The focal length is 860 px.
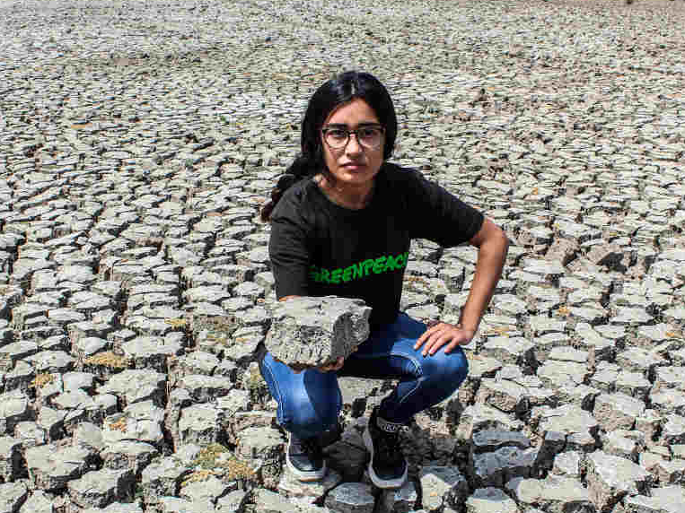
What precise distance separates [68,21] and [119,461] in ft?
49.5

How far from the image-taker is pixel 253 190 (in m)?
5.53

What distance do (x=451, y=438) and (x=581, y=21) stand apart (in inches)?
585

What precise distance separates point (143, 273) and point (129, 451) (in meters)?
1.55

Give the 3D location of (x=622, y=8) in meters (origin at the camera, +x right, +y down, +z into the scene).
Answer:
(6.40, -5.67, 19.53)

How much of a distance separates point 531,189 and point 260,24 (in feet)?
36.1

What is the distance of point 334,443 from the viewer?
112 inches

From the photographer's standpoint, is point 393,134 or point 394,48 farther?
point 394,48

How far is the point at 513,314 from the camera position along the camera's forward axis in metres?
3.77

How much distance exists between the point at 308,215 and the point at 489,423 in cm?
104

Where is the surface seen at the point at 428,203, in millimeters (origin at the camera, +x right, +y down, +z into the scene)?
(257, -159, 2555)

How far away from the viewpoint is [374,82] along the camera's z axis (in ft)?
7.90

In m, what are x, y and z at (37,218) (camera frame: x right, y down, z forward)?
(-1.77, -0.22, 4.97)

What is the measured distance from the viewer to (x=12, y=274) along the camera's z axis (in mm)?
4137

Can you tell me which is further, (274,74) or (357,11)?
(357,11)

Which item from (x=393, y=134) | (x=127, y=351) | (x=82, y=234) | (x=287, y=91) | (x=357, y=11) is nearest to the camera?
(x=393, y=134)

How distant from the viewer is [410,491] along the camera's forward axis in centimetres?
258

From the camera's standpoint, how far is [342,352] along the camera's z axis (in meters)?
2.30

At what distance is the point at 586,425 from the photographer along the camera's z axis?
294cm

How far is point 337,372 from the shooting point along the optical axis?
8.56 ft

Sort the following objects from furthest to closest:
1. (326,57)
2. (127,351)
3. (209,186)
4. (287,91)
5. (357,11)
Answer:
(357,11) → (326,57) → (287,91) → (209,186) → (127,351)

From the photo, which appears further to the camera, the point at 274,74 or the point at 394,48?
the point at 394,48

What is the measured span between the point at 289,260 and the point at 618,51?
1097 cm
